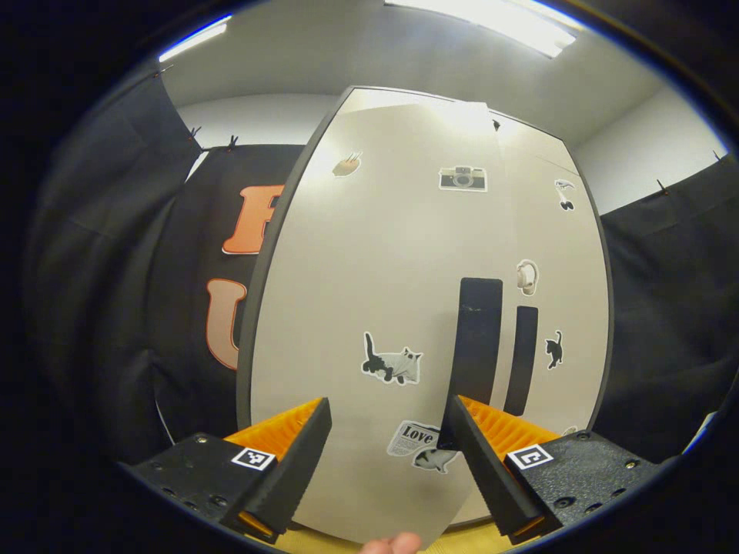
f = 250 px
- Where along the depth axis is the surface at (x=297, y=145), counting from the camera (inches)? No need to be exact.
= 35
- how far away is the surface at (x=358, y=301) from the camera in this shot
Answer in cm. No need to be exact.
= 23
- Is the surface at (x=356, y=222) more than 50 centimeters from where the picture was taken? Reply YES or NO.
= NO
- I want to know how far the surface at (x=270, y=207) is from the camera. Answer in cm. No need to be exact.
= 78
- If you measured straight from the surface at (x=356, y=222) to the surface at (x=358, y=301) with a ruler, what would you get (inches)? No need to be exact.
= 4
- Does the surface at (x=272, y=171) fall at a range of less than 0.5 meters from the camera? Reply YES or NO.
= NO
